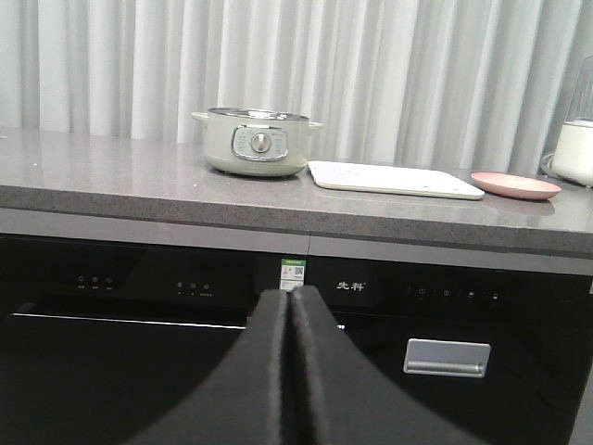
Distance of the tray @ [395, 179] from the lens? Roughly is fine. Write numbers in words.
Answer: one thousand one hundred twenty-one millimetres
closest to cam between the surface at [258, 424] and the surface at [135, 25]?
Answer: the surface at [258, 424]
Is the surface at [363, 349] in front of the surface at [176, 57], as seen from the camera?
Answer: yes
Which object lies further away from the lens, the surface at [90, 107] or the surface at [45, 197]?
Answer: the surface at [90, 107]
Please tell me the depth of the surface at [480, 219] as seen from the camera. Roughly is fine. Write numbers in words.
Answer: eight hundred sixty-one millimetres
